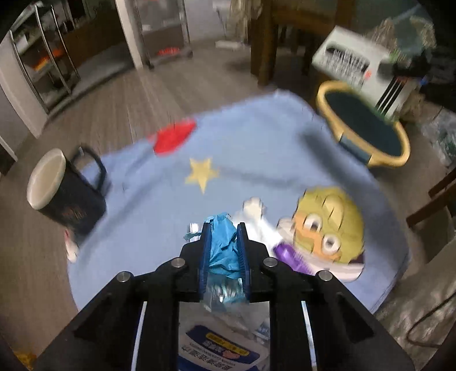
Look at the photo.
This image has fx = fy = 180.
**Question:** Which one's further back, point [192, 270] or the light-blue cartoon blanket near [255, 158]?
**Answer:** The light-blue cartoon blanket near [255, 158] is farther.

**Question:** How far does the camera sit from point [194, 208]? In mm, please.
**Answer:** Depth: 231 mm.

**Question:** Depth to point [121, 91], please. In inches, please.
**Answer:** Its depth is about 34.7 in.

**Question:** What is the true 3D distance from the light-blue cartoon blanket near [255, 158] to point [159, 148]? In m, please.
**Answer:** Straight line: 0.154 m.

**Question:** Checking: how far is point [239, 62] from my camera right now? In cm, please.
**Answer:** Maybe 95.5 cm.

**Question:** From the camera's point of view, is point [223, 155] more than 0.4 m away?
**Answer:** nope

